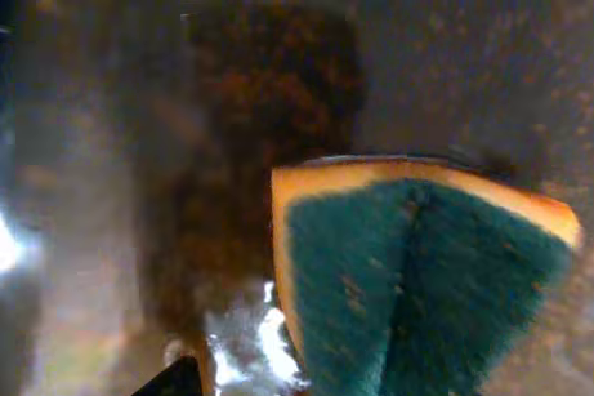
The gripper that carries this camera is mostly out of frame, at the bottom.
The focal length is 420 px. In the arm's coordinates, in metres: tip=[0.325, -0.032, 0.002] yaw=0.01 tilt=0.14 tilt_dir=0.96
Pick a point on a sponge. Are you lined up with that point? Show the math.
Sponge: at (423, 252)
Where the gripper would land: (301, 357)
Gap right in the picture ≈ 0.021 m
Gap up in the picture ≈ 0.035 m
Picture right, in the arm's axes = (cos(yaw), sin(yaw)) = (cos(0.01), sin(0.01)) = (1.000, 0.010)
Picture up, in the arm's axes = (-sin(yaw), cos(yaw)) = (-0.010, 1.000)
Move = gap right × picture right + gap up × picture up = 0.021 × (1.000, 0.010) + 0.035 × (-0.010, 1.000) = (0.021, 0.035) m
New position = tip + move = (0.325, -0.032) + (0.021, 0.035) = (0.346, 0.003) m
Distance to move = √(0.021² + 0.035²) = 0.041 m
Lined up (within 0.02 m)? 0.041 ≥ 0.02, so no
